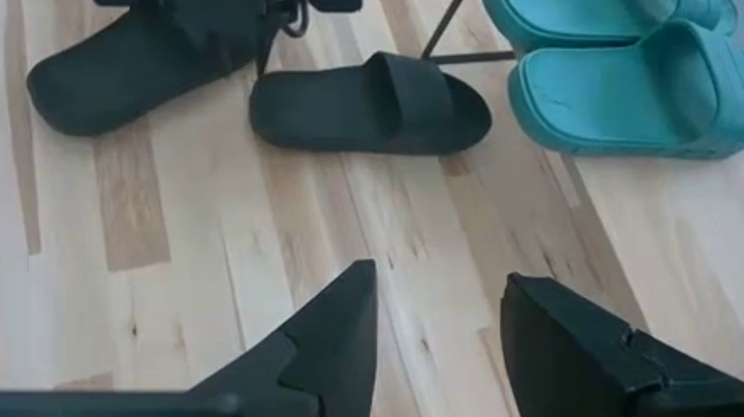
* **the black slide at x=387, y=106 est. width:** 9.6 centimetres
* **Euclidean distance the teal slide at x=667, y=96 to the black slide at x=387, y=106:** 24.2 centimetres
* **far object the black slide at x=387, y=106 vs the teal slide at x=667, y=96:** the black slide
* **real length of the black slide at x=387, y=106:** 24.1 centimetres
